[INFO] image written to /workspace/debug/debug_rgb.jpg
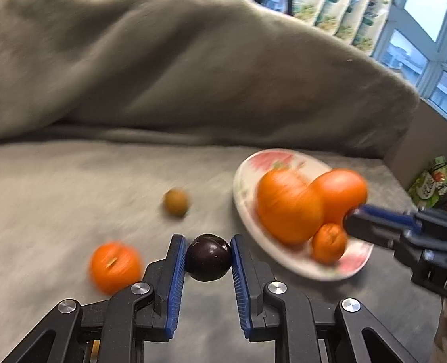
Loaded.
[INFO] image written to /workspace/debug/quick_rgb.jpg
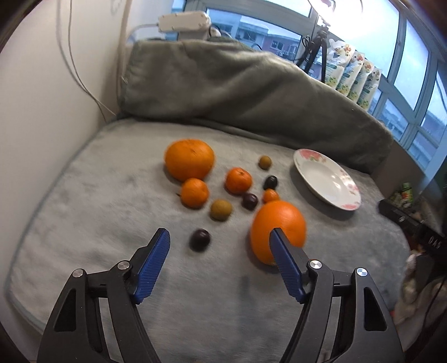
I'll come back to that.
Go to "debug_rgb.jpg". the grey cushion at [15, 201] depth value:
0.18 metres
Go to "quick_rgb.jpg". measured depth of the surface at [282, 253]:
0.09 metres
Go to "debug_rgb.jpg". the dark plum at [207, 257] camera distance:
0.11 metres
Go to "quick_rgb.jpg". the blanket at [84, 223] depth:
0.16 metres
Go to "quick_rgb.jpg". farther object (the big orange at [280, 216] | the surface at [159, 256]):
The big orange at [280, 216]
